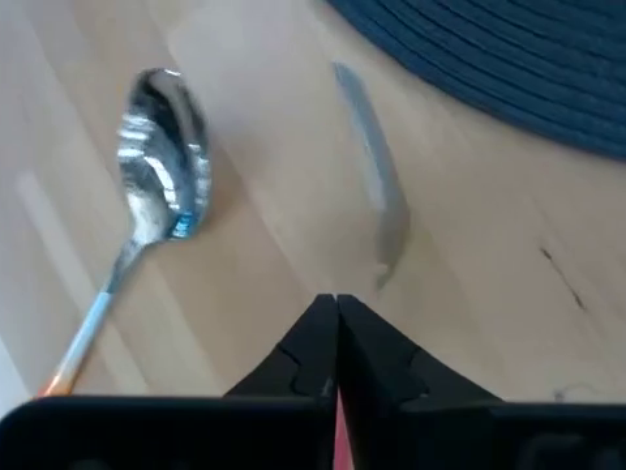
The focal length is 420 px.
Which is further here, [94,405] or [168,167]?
[168,167]

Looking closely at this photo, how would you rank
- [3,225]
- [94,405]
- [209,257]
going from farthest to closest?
[3,225]
[209,257]
[94,405]

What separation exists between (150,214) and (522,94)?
0.417 feet

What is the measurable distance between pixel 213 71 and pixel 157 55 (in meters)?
0.025

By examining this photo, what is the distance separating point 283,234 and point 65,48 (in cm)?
11.8

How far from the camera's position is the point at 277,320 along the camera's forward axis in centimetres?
15.4

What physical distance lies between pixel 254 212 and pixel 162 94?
0.049 metres

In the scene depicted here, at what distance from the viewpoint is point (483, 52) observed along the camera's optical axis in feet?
0.421

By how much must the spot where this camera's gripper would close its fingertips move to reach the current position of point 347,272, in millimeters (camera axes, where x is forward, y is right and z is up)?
(36, 6, 7)

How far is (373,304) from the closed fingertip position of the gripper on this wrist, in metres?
0.038

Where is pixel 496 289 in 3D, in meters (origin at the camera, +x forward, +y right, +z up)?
(0.134, 0.057, -0.017)

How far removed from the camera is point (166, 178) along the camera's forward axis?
0.141m

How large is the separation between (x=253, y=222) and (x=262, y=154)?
2.4cm

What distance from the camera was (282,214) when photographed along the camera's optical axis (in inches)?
5.89

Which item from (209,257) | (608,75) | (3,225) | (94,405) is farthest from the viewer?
(3,225)

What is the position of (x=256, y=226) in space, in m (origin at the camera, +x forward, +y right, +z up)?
(0.152, -0.021, 0.003)

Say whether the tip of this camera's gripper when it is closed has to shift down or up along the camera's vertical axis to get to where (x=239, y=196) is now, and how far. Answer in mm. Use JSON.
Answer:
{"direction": "up", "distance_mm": 34}

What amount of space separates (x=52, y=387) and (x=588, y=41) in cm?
23.8

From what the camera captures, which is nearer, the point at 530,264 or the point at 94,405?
the point at 94,405

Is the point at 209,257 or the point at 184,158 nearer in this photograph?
the point at 184,158

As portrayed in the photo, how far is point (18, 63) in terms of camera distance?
17.3 centimetres

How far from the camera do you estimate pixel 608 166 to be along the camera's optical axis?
124 millimetres

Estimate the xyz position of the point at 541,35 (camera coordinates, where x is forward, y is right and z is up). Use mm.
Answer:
(124, 66, 58)

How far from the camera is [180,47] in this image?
0.154m

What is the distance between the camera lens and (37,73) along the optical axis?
0.560ft

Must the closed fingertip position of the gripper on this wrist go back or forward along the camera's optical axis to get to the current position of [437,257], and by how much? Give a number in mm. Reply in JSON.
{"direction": "forward", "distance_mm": 28}

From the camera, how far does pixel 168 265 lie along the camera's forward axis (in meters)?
0.163
